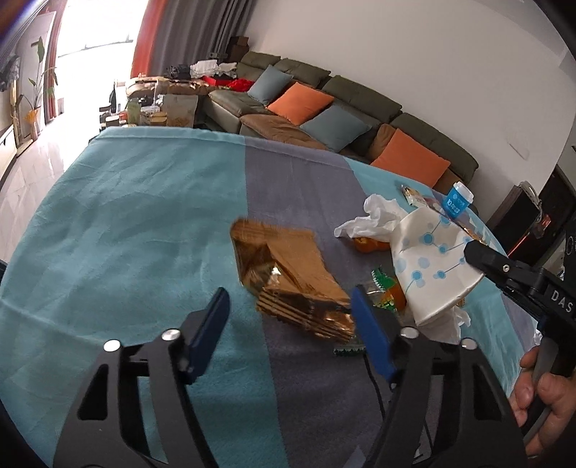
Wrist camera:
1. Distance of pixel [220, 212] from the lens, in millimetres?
around 181 mm
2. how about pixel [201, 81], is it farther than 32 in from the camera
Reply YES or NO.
YES
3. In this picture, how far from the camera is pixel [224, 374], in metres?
around 0.096 m
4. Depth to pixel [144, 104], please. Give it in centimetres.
around 94.7 cm
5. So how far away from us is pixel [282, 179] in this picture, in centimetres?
around 25.1 cm
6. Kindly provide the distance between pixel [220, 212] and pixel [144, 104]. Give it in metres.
around 1.348 m
